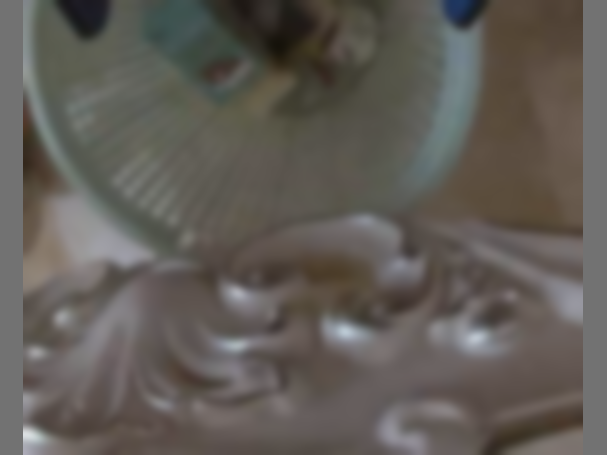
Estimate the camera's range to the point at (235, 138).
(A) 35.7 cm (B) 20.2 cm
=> A
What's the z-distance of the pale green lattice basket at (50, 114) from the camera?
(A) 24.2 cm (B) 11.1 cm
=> A
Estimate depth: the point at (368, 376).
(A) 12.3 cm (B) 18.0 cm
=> A
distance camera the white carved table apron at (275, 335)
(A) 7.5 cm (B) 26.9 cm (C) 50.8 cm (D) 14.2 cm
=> D
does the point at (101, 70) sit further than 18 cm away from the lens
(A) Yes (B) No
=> A
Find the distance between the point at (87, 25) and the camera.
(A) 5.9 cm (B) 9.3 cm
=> B
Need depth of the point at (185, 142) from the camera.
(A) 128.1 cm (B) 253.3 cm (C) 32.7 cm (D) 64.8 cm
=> C
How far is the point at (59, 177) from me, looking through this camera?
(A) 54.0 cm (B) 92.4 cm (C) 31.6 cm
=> A
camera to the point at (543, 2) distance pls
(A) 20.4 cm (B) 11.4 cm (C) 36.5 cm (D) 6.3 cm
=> C
